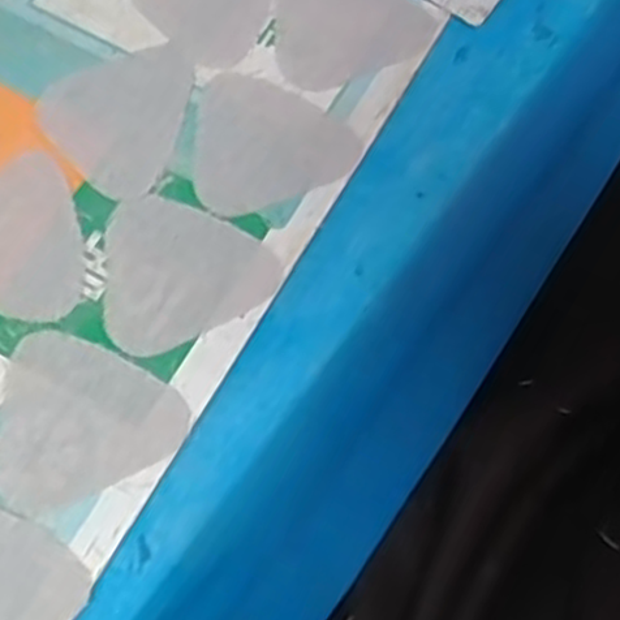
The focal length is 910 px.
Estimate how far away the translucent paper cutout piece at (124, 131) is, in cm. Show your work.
Edges: (37, 105), (186, 105)
Real size: about 5.8 cm
Size in the image = 186 - 37 = 149 px
Depth = focal length * real size / size in the image = 910 * 5.8 / 149 = 35.4 cm
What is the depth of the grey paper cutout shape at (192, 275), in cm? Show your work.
Edges: (106, 275), (281, 275)
Real size: about 6.3 cm
Size in the image = 281 - 106 = 175 px
Depth = focal length * real size / size in the image = 910 * 6.3 / 175 = 32.8 cm
